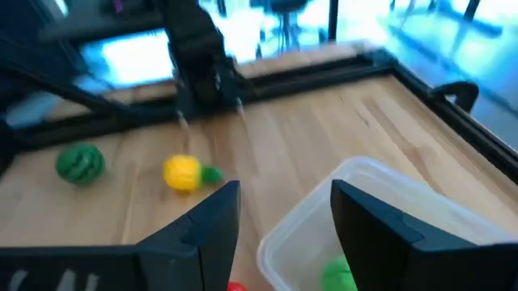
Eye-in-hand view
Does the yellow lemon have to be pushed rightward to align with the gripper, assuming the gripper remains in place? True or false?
True
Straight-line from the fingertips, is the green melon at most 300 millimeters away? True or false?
False
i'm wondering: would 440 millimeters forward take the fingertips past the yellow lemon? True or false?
True
